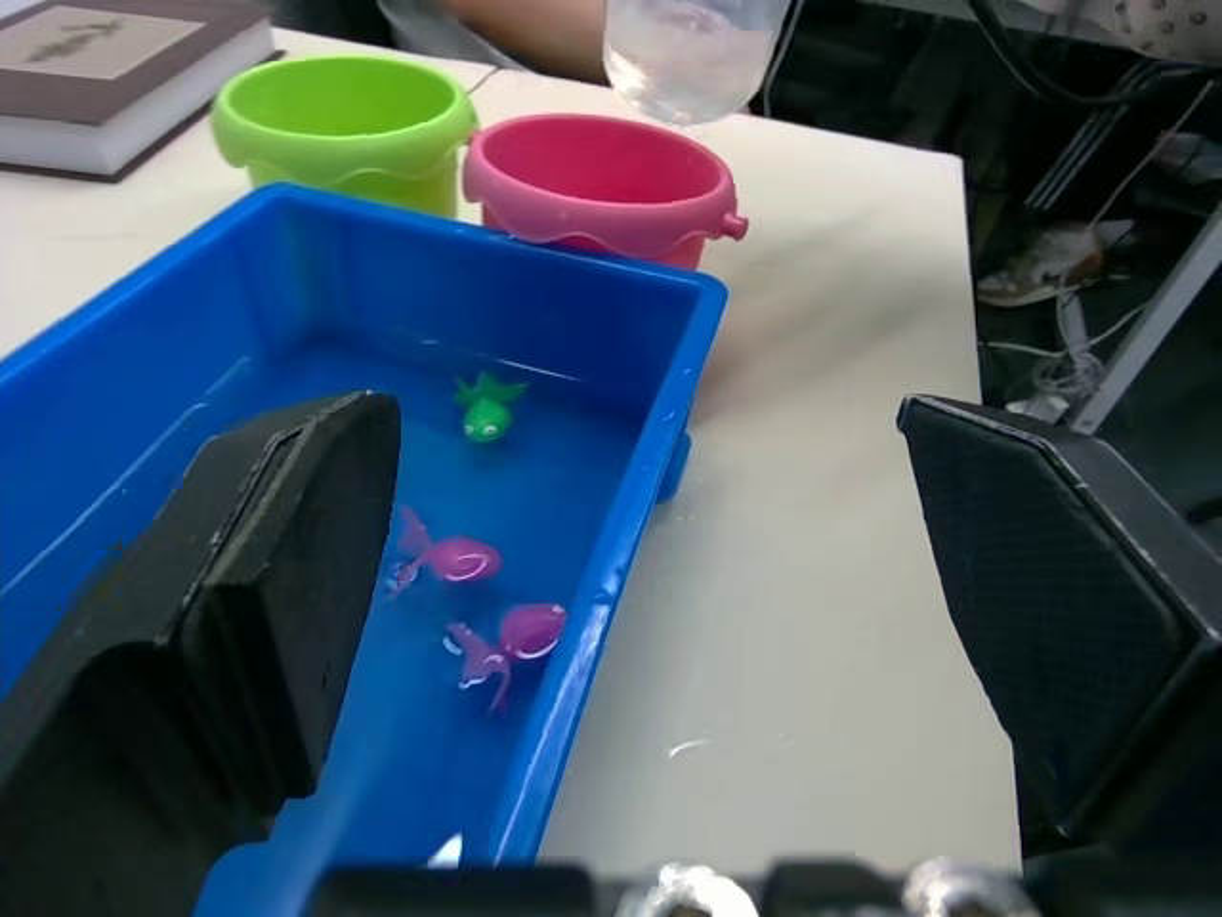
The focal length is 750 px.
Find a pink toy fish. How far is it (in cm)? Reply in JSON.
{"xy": [461, 558], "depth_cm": 25.3}
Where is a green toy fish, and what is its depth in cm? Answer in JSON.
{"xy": [485, 421], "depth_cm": 30.0}
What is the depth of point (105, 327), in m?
0.25
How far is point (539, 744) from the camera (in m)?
0.16
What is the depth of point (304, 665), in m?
0.07
